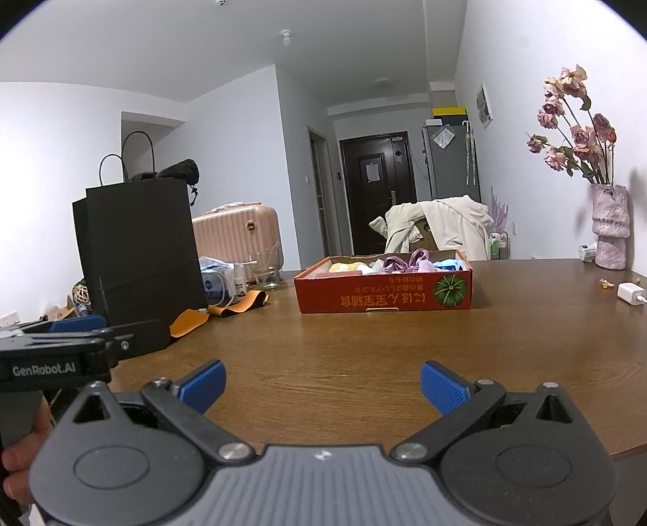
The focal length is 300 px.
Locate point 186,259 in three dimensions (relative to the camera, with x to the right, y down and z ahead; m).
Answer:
(-0.312, -0.072, 0.624)

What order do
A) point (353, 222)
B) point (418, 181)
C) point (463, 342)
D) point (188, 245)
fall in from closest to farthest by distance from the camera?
1. point (463, 342)
2. point (188, 245)
3. point (418, 181)
4. point (353, 222)

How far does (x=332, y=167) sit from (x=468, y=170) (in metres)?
2.285

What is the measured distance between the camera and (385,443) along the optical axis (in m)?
0.229

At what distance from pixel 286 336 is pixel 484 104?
2489mm

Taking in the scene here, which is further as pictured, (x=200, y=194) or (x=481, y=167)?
(x=200, y=194)

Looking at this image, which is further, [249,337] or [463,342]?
[249,337]

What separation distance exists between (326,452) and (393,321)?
0.450 m

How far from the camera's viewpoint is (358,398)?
30.2 centimetres

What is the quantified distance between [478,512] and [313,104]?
180.56 inches

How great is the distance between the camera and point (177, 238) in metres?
0.598

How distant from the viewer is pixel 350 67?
113.78 inches

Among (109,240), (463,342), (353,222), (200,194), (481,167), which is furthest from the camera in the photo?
(353,222)

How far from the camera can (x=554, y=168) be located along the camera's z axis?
2.057 feet

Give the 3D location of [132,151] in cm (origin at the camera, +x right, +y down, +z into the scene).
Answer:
(-286.0, -207.6, 341.9)

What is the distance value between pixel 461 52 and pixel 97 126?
12.020 feet

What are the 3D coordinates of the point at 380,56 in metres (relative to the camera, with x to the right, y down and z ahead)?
(0.624, -2.669, 2.591)

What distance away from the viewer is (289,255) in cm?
322.5

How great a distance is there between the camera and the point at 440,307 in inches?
19.69

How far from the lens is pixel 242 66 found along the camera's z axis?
2492 mm

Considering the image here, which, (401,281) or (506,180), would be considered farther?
(506,180)

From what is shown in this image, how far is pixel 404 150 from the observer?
14.646ft

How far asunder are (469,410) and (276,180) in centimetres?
321.9
